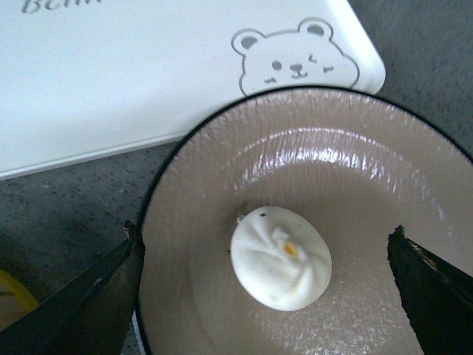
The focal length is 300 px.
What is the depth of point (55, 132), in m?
0.227
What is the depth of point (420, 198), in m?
0.185
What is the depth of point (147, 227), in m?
0.155
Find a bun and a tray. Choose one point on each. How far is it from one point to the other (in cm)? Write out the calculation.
Bun: at (281, 257), depth ~ 15.6 cm
Tray: at (148, 82), depth ~ 25.2 cm
Gap across the image ~ 16.0 cm
Depth gap = 25.2 - 15.6 = 9.6 cm
Straight-line distance = sqrt(gap across the image**2 + depth gap**2) = sqrt(16.0**2 + 9.6**2) = 18.7 cm
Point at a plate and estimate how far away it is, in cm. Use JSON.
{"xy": [347, 148], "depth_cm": 19.5}
